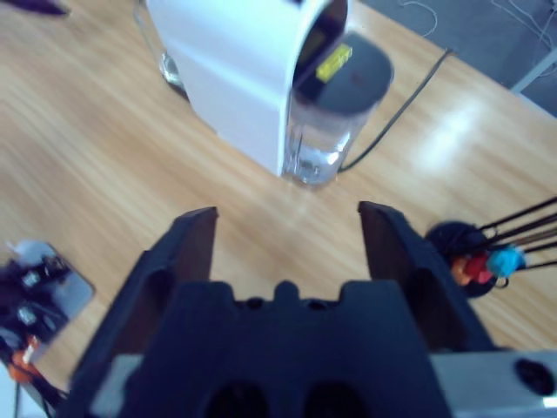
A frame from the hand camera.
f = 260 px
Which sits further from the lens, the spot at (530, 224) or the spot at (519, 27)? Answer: the spot at (519, 27)
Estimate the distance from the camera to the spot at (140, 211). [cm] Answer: approx. 36.4 cm
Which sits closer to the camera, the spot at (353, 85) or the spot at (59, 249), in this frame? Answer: the spot at (353, 85)
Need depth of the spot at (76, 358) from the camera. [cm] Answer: approx. 30.4 cm
